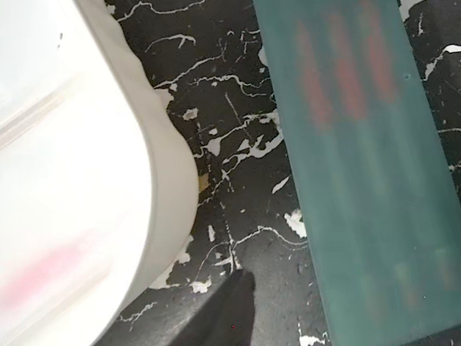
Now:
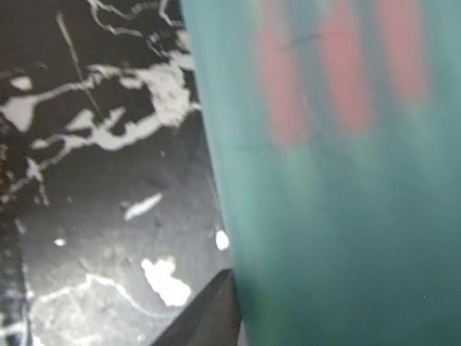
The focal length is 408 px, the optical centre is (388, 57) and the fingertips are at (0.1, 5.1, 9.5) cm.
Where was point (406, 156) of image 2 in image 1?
[385, 124]
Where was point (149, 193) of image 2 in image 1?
[282, 177]
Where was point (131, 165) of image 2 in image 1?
[271, 163]
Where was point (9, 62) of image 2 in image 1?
[206, 122]
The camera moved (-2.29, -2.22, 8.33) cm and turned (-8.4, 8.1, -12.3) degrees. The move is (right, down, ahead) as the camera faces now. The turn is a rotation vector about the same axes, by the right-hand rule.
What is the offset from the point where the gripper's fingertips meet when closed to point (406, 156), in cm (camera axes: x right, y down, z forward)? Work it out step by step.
Match in image 1: (385, 124)
Lens distortion: small
Corrected for the turn = (385, 124) rotated by (8.4, -8.1, 12.3) degrees = (320, 56)
Parallax in y = 56 - 156 = -100 px
Pixels from centre = 56 - 57 = -1 px
Depth = (focal length * move down - pixels from centre * move ahead) / parallax = (408 * (-2.22) - (-1) * 8.33) / (-100) = (-905.76 - (-8.33)) / (-100) = -897.43 / (-100) = 9.0 cm
Right of the camera ≈ 0.4 cm
Down from the camera ≈ 2.0 cm
Offset = (right, down, depth) - fingertips = (0.4, 2.0, 9.0) - (0.1, 5.1, 9.5) = (0.3, -3.1, -0.5) cm
Between the fingers? no
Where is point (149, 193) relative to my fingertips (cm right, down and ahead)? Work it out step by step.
Match in image 1: (282, 177)
Lens distortion: small
Corrected for the turn = (282, 177) rotated by (8.4, -8.1, 12.3) degrees = (204, 87)
Parallax in y = 87 - 193 = -106 px
Pixels from centre = 87 - 57 = 30 px
Depth = (focal length * move down - pixels from centre * move ahead) / parallax = (408 * (-2.22) - 30 * 8.33) / (-106) = (-905.76 - 249.9) / (-106) = -1155.66 / (-106) = 10.9 cm
Right of the camera ≈ -6.4 cm
Down from the camera ≈ 3.4 cm
Offset = (right, down, depth) - fingertips = (-6.4, 3.4, 10.9) - (0.1, 5.1, 9.5) = (-6.5, -1.7, 1.4) cm
Between the fingers? no
